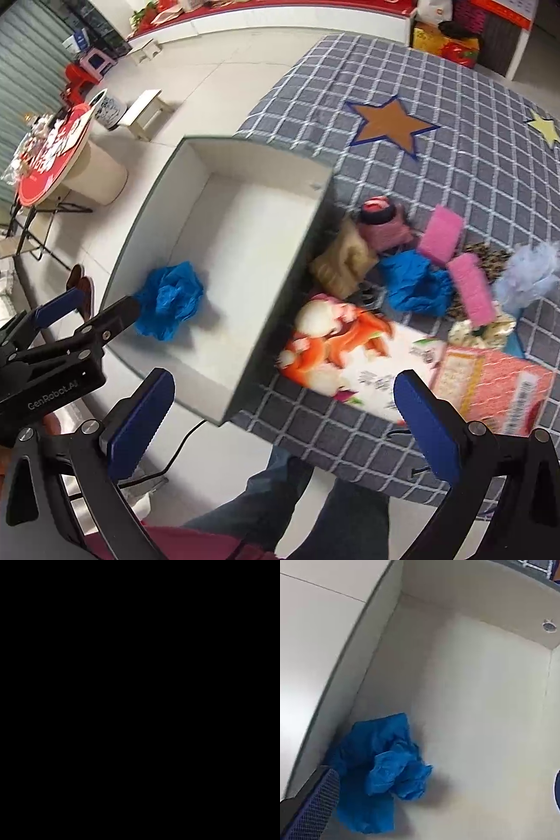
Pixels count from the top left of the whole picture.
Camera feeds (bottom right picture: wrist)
Please report the distance between the lens and the spot at (545, 751). Roughly is fine.
=> 0.27 m
How far is the crumpled blue cloth at (379, 769) from me, looking through this camera? Roughly is fine.
=> 0.23 m
does the spot at (293, 701) exceed 0.36 m in distance from the camera
=> yes
Not the pixel distance, the real one: how far is the crumpled blue cloth at (379, 769) from the spot at (395, 668)? Roughly is fine.
=> 0.12 m
does the spot at (439, 646) sit closer to the lens than the spot at (515, 828) does
=> no
How far is the spot at (447, 728) from where the picture was taken? Roughly is fine.
=> 0.29 m
Is the spot at (395, 668) out past 0.1 m from the camera?
=> yes
